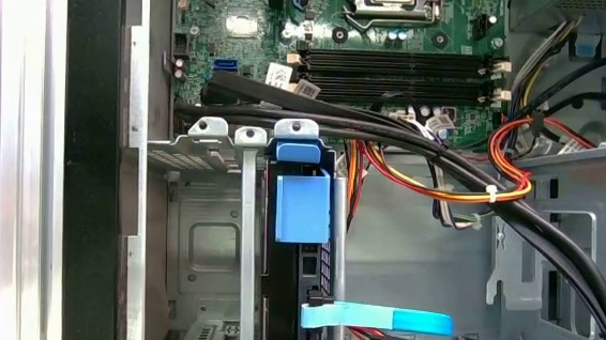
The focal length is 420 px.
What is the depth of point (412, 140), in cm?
25.2
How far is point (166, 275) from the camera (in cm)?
31.1
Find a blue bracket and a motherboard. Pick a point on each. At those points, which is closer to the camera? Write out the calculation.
Blue bracket: at (344, 312), depth: about 15.9 cm
Motherboard: at (398, 20), depth: about 31.1 cm
Comparison: 15.9 < 31.1
Answer: blue bracket
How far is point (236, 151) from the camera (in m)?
0.19
